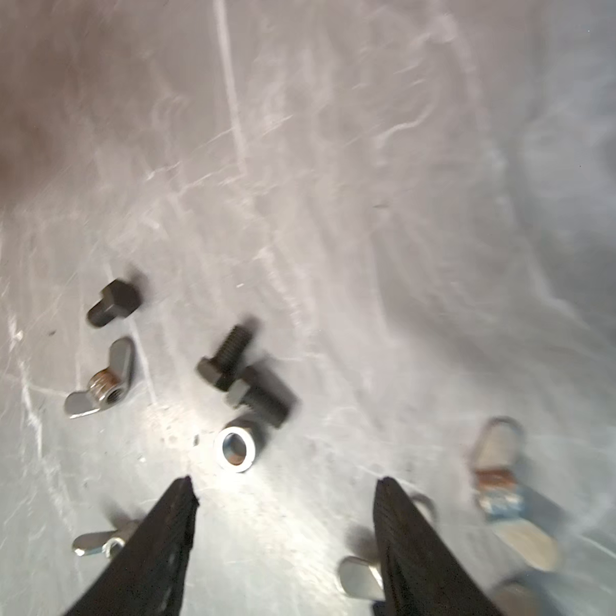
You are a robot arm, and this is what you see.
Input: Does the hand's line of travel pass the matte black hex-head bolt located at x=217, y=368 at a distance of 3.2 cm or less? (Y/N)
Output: N
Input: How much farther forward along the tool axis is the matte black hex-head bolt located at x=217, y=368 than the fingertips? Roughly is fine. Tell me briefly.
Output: Approx. 9 cm.
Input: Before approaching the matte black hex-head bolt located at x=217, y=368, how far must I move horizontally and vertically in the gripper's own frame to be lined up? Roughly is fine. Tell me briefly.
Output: It's 3 cm to the left and 3 cm down.
